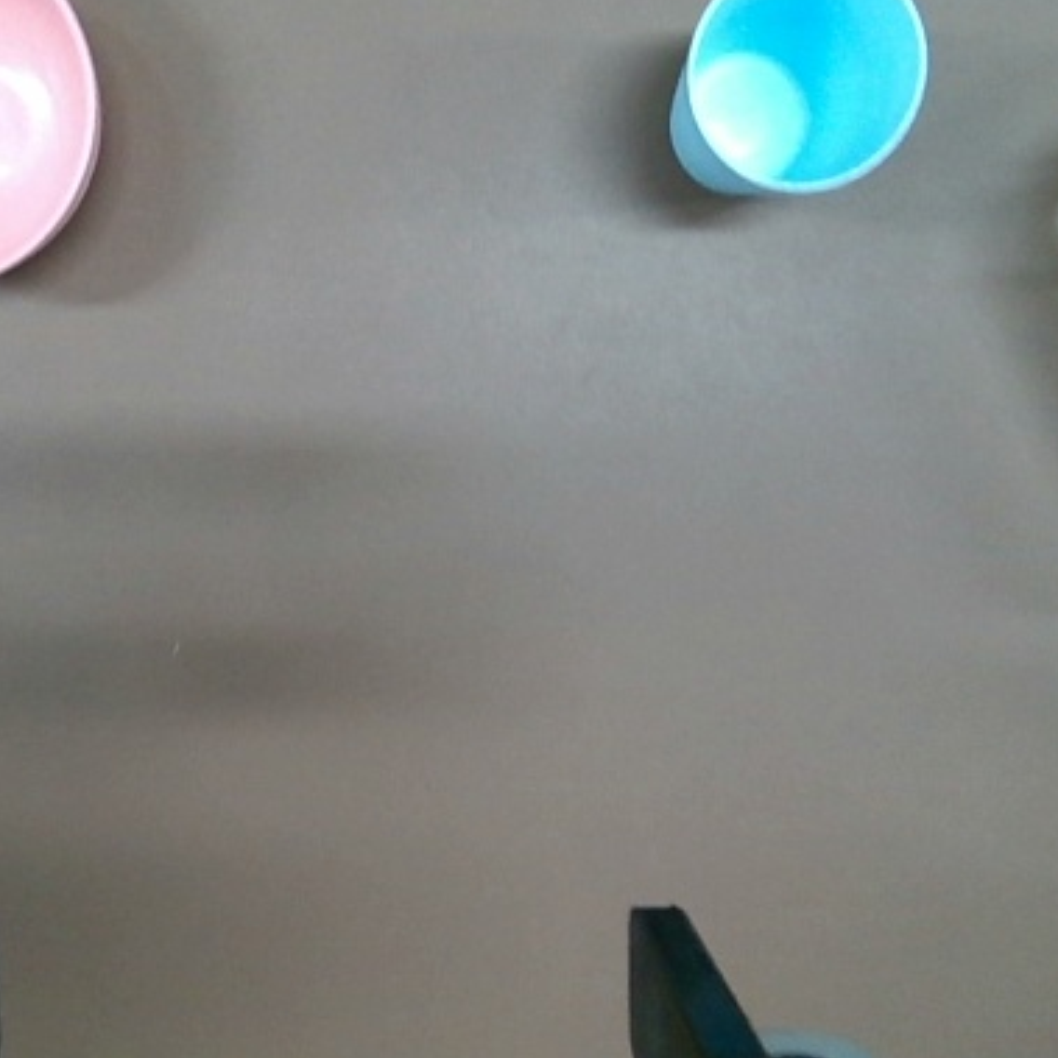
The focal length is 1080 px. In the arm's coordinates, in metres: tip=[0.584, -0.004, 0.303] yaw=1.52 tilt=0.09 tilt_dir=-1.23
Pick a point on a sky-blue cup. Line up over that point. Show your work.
Sky-blue cup: at (799, 99)
Going straight down, the gripper lands at: (410, 562)
Offset right in the picture: about 0.154 m
Offset up in the picture: about 0.185 m
Picture right, in the arm's axes = (cos(yaw), sin(yaw)) = (cos(1.52), sin(1.52)) = (0.051, 0.999)
Picture up, in the arm's axes = (-sin(yaw), cos(yaw)) = (-0.999, 0.051)
Move = offset right * picture right + offset up * picture up = 0.154 * (0.051, 0.999) + 0.185 * (-0.999, 0.051) = (-0.177, 0.163) m
Goal = tip + move = (0.584, -0.004) + (-0.177, 0.163) = (0.407, 0.159) m
Distance to move = sqrt((-0.177)^2 + 0.163^2) = 0.241 m
Lined up already (within 0.02 m)? 0.241 >= 0.02, so no
